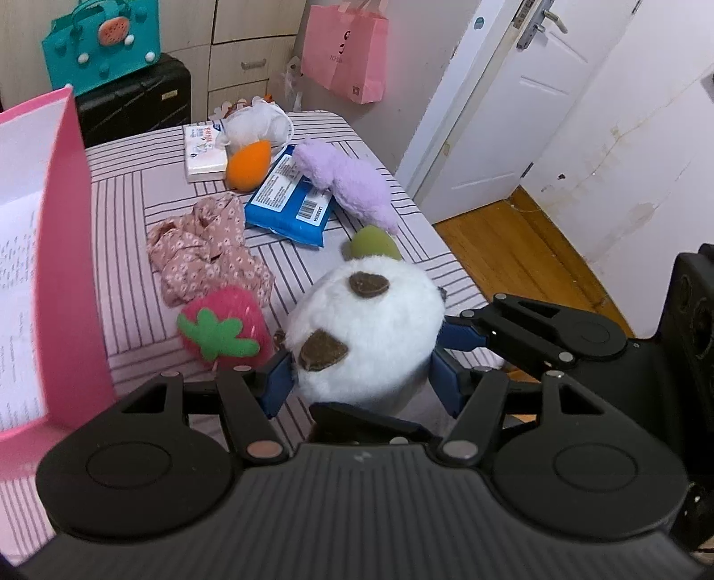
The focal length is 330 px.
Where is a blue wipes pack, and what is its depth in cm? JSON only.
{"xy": [290, 200], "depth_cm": 29.7}
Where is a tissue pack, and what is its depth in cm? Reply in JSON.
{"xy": [203, 151], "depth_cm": 29.6}
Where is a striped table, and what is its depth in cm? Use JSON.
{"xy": [133, 196], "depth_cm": 26.5}
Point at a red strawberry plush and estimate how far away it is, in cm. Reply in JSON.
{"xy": [222, 330], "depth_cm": 19.3}
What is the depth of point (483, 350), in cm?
29.0
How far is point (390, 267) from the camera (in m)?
0.15
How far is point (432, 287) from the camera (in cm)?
14.8
